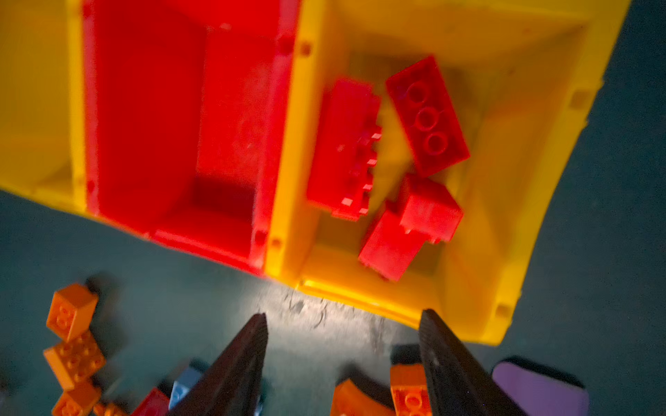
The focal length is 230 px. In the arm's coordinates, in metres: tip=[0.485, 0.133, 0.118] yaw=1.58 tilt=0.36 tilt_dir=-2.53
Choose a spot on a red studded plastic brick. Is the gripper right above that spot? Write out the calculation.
Red studded plastic brick: at (417, 88)
Going straight down, the gripper lands at: (357, 238)
Gap right in the image ≈ 0.039 m
Gap up in the image ≈ 0.101 m
Image right, in the arm's axes = (cos(yaw), sin(yaw)) = (cos(1.58), sin(1.58)) = (-0.009, 1.000)
Image up, in the arm's axes = (-sin(yaw), cos(yaw)) = (-1.000, -0.009)
Move = gap right × image right + gap up × image up = 0.039 × (-0.009, 1.000) + 0.101 × (-1.000, -0.009) = (-0.101, 0.038) m
Goal = tip + move = (0.485, 0.133) + (-0.101, 0.038) = (0.384, 0.171) m
Length of the move = √((-0.101)² + 0.038²) = 0.108 m
Lined up (within 0.02 m)? 0.108 ≥ 0.02, so no
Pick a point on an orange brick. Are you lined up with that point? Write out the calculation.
Orange brick: at (75, 302)
Going straight down, the gripper lands at: (357, 238)
Gap right in the image ≈ -0.302 m
Gap up in the image ≈ -0.085 m
Image right, in the arm's axes = (cos(yaw), sin(yaw)) = (cos(1.58), sin(1.58)) = (-0.009, 1.000)
Image up, in the arm's axes = (-sin(yaw), cos(yaw)) = (-1.000, -0.009)
Move = gap right × image right + gap up × image up = -0.302 × (-0.009, 1.000) + (-0.085) × (-1.000, -0.009) = (0.088, -0.301) m
Goal = tip + move = (0.485, 0.133) + (0.088, -0.301) = (0.573, -0.168) m
Length of the move = √(0.088² + (-0.301)²) = 0.314 m
Lined up (within 0.02 m)? 0.314 ≥ 0.02, so no
